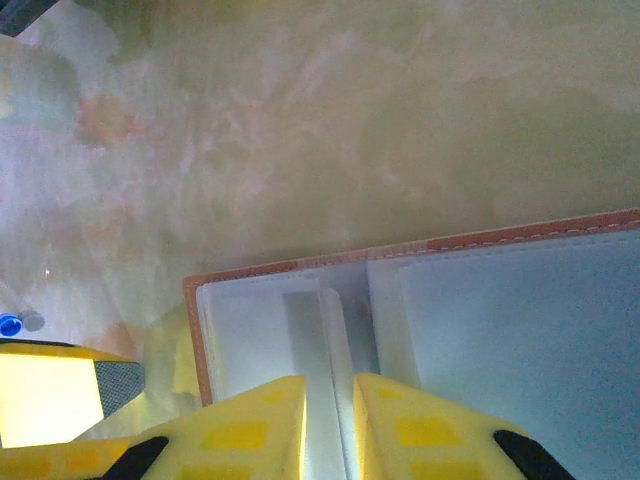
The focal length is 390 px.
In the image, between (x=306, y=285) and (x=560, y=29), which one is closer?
(x=560, y=29)

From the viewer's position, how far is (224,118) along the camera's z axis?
0.454ft

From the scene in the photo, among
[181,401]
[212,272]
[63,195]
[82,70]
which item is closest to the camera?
[212,272]

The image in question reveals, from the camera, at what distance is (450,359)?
0.269 feet

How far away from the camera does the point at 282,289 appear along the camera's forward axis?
110mm

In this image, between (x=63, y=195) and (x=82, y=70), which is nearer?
(x=82, y=70)

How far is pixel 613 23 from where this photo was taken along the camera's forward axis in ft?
0.228

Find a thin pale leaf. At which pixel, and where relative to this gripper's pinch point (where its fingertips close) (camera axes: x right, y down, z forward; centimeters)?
(318,330), offset (-0.3, -1.3, 0.9)

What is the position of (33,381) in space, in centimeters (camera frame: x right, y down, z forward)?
(-12.3, 6.0, 16.4)

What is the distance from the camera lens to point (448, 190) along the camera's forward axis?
90mm

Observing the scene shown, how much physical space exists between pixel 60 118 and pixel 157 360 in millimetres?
163

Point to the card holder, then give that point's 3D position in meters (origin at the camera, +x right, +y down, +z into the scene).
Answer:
(501,330), at (0.035, 0.017, 0.075)

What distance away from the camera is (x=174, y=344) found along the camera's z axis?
0.170 m

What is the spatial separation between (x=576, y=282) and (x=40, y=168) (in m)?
0.314

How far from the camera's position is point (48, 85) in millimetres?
244

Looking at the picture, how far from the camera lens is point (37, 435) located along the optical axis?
0.166 metres

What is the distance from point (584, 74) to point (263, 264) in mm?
98

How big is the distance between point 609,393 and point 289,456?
56 millimetres

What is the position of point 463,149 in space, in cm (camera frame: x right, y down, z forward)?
(3.2, -2.1, 8.7)
